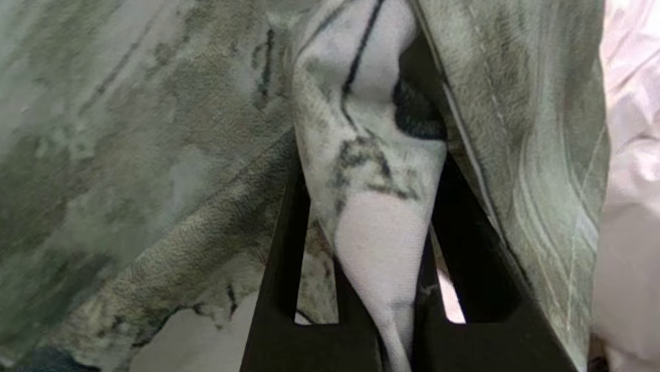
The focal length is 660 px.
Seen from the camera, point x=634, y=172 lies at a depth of 96 centimetres.
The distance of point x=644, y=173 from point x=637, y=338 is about 27 centimetres.
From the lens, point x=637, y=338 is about 103 centimetres away.
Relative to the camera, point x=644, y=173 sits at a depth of 96 centimetres.
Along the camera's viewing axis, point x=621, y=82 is 97 centimetres out.
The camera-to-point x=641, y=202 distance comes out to 96 centimetres.
